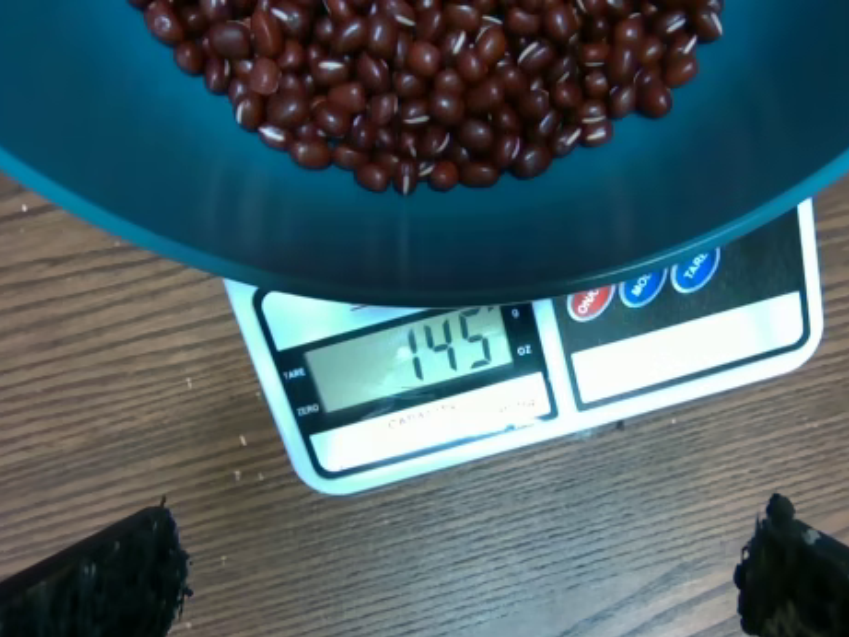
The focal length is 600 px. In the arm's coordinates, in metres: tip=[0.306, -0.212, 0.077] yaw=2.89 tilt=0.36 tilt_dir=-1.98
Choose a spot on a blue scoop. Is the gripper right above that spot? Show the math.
Blue scoop: pixel (46, 80)
Spot straight below the gripper: (459, 430)
Offset right in the picture ≈ -0.063 m
Offset up in the picture ≈ 0.071 m
Picture right, in the arm's axes = (cos(yaw), sin(yaw)) = (cos(2.89), sin(2.89)) = (-0.969, 0.249)
Picture up, in the arm's axes = (-sin(yaw), cos(yaw)) = (-0.249, -0.969)
Move = offset right * picture right + offset up * picture up = -0.063 * (-0.969, 0.249) + 0.071 * (-0.249, -0.969) = (0.043, -0.084) m
Target = tip + move = (0.306, -0.212) + (0.043, -0.084) = (0.349, -0.296) m
Length of the move = sqrt(0.043^2 + (-0.084)^2) = 0.094 m
Lined up (within 0.02 m)? 0.094 >= 0.02, so no
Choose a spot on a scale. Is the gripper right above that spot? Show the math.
Scale: pixel (411, 389)
Spot straight below the gripper: (459, 430)
Offset right in the picture ≈ -0.013 m
Offset up in the picture ≈ 0.012 m
Picture right, in the arm's axes = (cos(yaw), sin(yaw)) = (cos(2.89), sin(2.89)) = (-0.969, 0.249)
Picture up, in the arm's axes = (-sin(yaw), cos(yaw)) = (-0.249, -0.969)
Move = offset right * picture right + offset up * picture up = -0.013 * (-0.969, 0.249) + 0.012 * (-0.249, -0.969) = (0.010, -0.015) m
Target = tip + move = (0.306, -0.212) + (0.010, -0.015) = (0.316, -0.227) m
Length of the move = sqrt(0.010^2 + (-0.015)^2) = 0.018 m
Lined up (within 0.02 m)? 0.018 < 0.02, so yes
